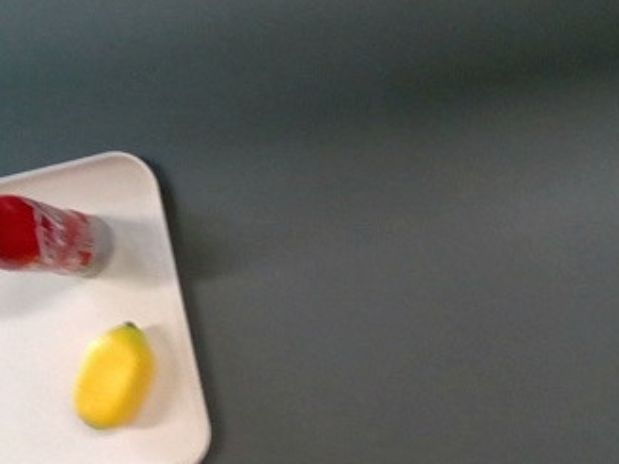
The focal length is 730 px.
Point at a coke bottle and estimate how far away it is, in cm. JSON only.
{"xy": [14, 232], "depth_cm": 45.8}
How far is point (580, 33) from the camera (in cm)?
58.1
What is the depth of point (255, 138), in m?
0.593
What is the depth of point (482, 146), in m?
0.585
